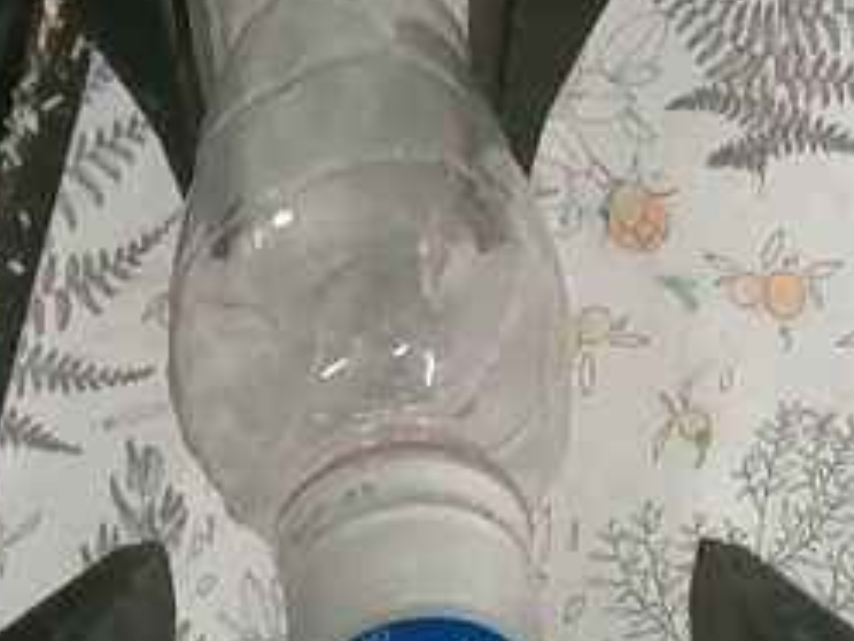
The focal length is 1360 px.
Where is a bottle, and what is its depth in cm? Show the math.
Pixel: (370, 298)
Edges: (173, 315), (566, 315)
Span in the image = 566 - 173 = 393 px
Physical span ≈ 5.6 cm
Distance = focal length · physical span / span in the image = 1360 · 5.6 / 393 = 19.4 cm
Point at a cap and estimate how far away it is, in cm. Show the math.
Pixel: (401, 549)
Edges: (288, 620), (535, 595)
Span in the image = √((535 - 288)² + (620 - 595)²) = 248 px
Physical span ≈ 2.8 cm
Distance = focal length · physical span / span in the image = 1360 · 2.8 / 248 = 15.4 cm
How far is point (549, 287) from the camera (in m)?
0.194
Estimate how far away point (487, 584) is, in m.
0.150
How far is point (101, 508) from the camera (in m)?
0.348
